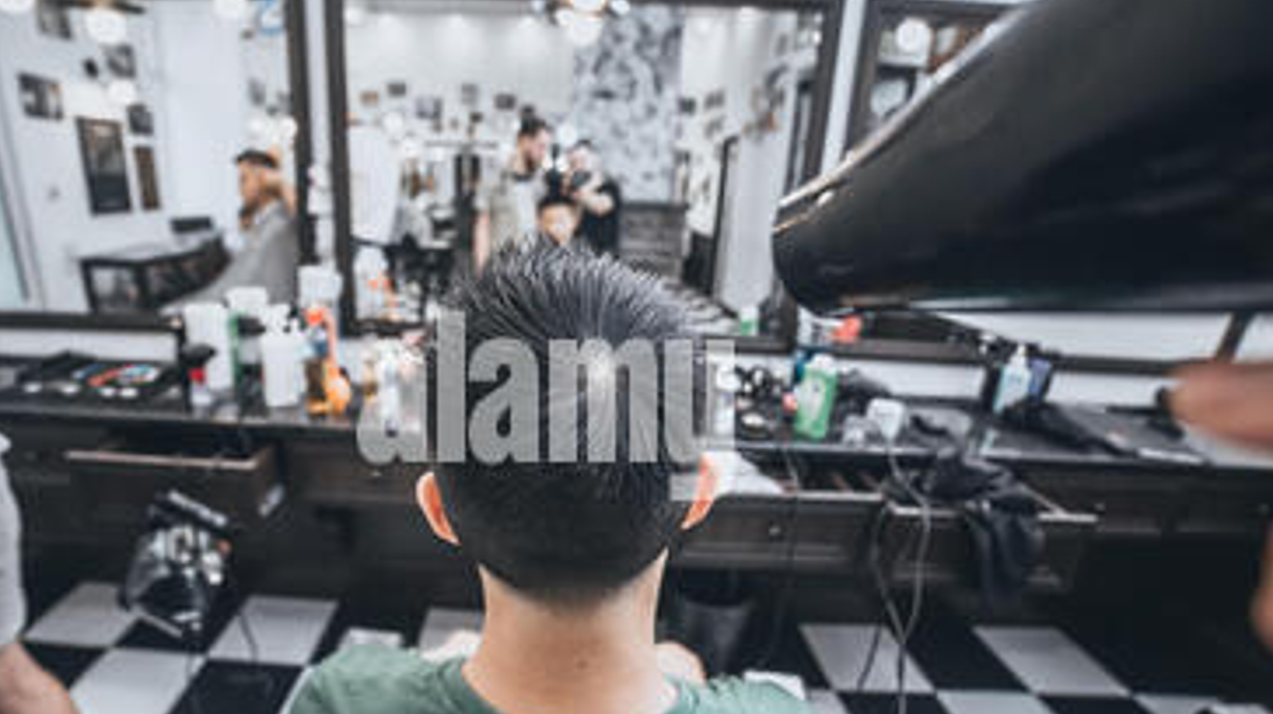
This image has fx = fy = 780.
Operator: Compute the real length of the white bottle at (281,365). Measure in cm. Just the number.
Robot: 16.6
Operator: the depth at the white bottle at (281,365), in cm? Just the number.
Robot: 141.2
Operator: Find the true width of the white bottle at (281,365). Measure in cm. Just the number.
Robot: 7.0
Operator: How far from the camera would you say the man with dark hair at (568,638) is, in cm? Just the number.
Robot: 57.6
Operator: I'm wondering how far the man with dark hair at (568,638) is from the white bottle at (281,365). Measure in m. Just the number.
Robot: 1.015
